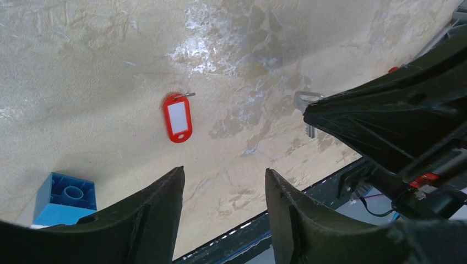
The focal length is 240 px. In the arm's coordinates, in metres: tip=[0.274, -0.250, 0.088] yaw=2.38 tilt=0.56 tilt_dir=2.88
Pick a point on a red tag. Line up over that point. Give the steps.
Red tag: at (175, 106)
Spot straight below the gripper: (184, 118)
Error right in the image ≈ -0.005 m
Error up in the image ≈ 0.013 m
Image right, in the arm's axes = (cos(yaw), sin(yaw)) = (cos(2.38), sin(2.38)) = (-0.724, 0.690)
Image up, in the arm's axes = (-sin(yaw), cos(yaw)) = (-0.690, -0.724)
Move = error right · image right + error up · image up = -0.005 · (-0.724, 0.690) + 0.013 · (-0.690, -0.724) = (-0.005, -0.013) m
New position = tip + move = (0.274, -0.250) + (-0.005, -0.013) = (0.269, -0.263) m
Distance to move = √((-0.005)² + (-0.013)²) = 0.014 m
Lined up already (within 0.02 m)? 0.014 < 0.02, so yes
